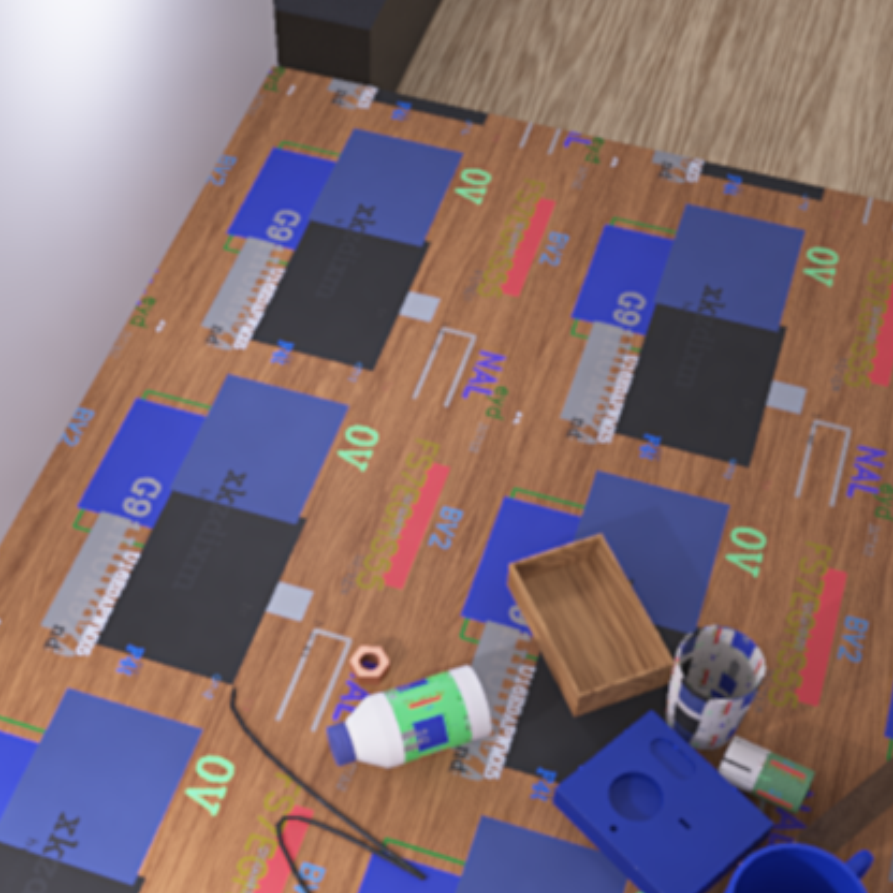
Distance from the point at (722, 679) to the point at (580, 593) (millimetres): 132
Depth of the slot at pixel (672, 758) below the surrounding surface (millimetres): 4
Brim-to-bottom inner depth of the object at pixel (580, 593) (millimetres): 27
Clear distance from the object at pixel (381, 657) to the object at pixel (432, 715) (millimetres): 26
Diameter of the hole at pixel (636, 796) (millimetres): 39
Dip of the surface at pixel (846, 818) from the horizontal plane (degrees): 72
